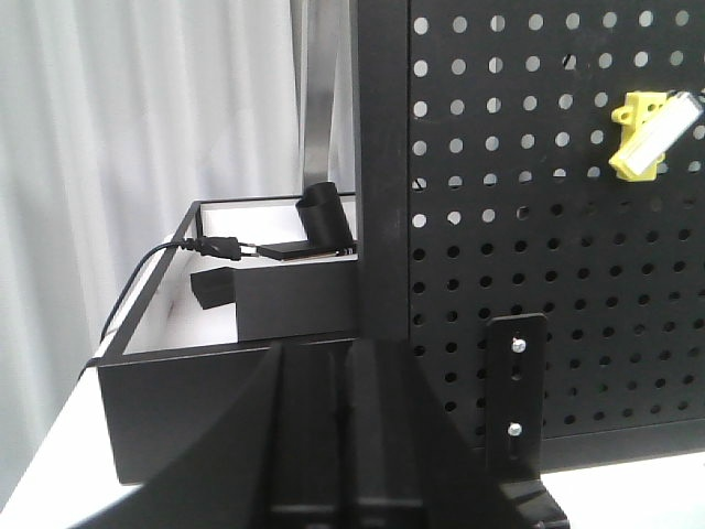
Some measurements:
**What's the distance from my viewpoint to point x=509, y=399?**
266 mm

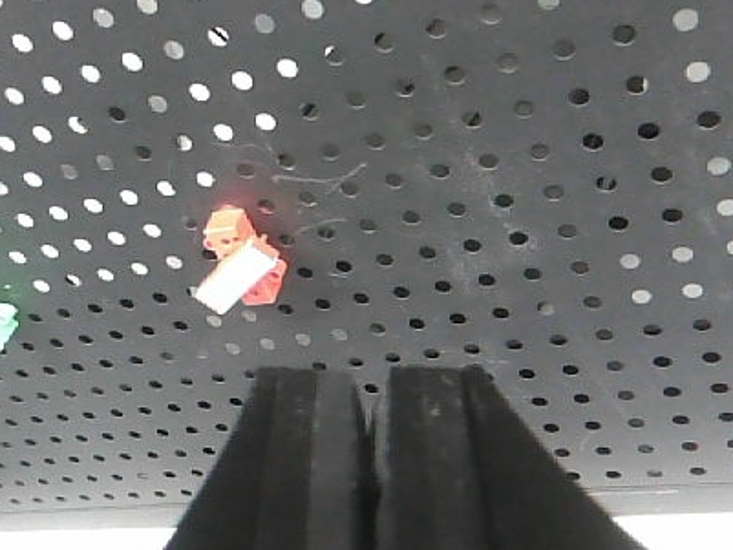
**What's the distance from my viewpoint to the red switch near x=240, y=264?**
313 mm

